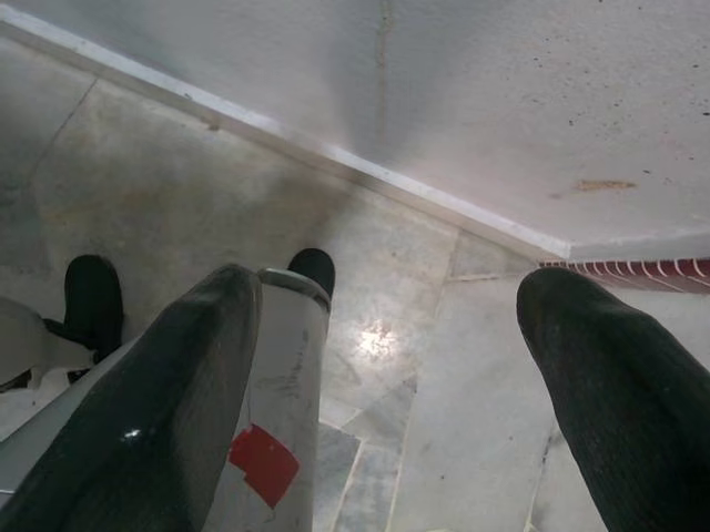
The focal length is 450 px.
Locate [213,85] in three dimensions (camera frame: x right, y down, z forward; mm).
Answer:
(-143, -175, 450)

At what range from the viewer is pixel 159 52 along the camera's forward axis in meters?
0.417

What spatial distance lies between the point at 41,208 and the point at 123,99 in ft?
0.604

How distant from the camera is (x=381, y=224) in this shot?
609mm

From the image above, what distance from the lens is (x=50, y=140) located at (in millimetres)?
589

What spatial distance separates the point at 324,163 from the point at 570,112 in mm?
346

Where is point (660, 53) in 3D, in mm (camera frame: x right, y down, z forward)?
(113, -76, 166)

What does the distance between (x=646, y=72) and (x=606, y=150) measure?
0.077 metres

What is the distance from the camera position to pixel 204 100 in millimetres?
497

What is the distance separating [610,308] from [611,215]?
30.3 centimetres

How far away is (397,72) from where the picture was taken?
265 mm

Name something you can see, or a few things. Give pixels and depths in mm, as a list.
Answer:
- red tiled strip [642,270]: 374 mm

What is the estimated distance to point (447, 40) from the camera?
0.214 m

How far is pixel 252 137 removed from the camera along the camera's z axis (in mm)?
557

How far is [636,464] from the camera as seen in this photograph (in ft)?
0.207

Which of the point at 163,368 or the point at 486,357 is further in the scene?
the point at 486,357

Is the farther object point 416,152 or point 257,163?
point 257,163

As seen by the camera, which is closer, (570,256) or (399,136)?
(399,136)
